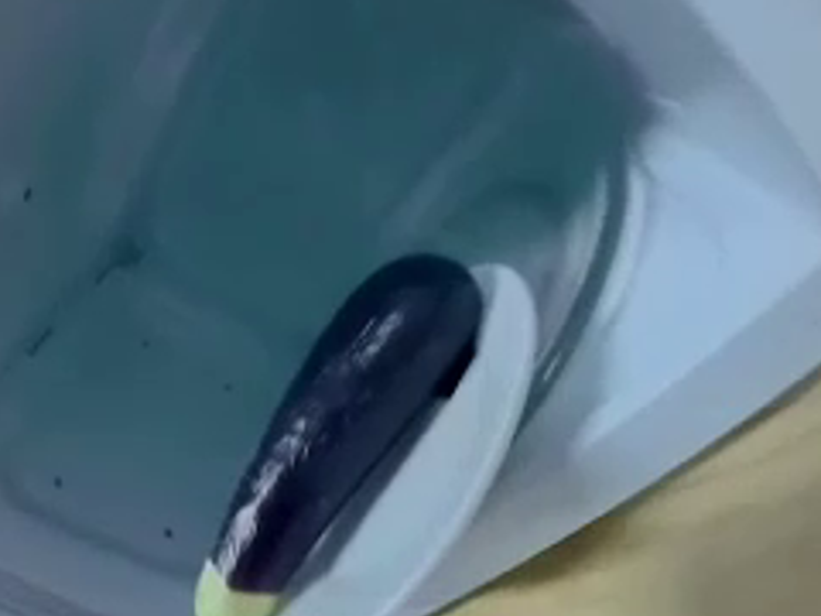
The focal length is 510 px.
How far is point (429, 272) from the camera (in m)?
0.161
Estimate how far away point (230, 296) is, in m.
0.390
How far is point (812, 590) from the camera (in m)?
0.104
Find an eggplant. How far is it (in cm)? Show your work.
Pixel: (395, 347)
Endpoints: (272, 421), (358, 489)
Apparent size = √((358 − 272)² + (489 − 421)²) = 110 px
Actual size ≈ 3.5 cm
Distance from the camera = focal length × actual size / apparent size = 510 × 3.5 / 110 = 16.2 cm
